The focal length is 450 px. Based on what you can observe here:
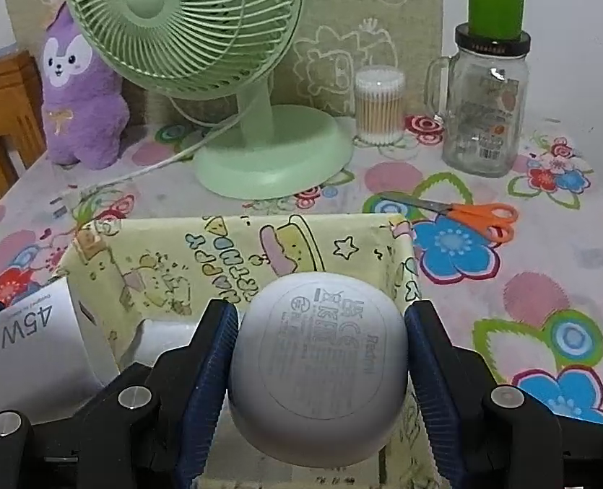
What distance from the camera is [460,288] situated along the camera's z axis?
1.037 feet

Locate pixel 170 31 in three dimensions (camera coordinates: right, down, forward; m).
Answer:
(-0.097, -0.152, 0.286)

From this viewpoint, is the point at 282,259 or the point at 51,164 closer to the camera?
the point at 282,259

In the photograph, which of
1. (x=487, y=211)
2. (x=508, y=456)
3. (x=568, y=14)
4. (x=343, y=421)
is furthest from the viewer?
(x=568, y=14)

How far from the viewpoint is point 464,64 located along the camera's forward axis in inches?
14.08

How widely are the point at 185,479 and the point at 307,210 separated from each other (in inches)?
13.43

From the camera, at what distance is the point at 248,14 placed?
0.27 meters

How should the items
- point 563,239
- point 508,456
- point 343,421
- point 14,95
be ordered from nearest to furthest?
point 508,456, point 343,421, point 563,239, point 14,95

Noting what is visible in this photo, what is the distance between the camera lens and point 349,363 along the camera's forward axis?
0.10 metres

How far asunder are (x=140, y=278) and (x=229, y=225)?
79 millimetres

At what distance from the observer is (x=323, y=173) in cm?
43.4

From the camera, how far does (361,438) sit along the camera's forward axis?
0.10 m

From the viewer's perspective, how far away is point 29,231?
0.42m

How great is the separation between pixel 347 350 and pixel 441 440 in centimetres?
3.4

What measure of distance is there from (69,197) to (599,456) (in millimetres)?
522

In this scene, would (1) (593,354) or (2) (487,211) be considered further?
(2) (487,211)

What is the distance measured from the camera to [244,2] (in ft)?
0.86

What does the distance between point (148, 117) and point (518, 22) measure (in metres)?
0.48

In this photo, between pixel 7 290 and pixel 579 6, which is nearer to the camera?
pixel 7 290

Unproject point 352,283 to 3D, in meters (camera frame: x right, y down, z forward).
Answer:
(0.013, 0.010, 0.119)

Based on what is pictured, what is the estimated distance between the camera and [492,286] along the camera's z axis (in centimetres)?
31.2

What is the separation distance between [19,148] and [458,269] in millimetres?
646

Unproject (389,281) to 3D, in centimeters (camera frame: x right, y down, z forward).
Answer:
(4.7, 2.0, 23.5)
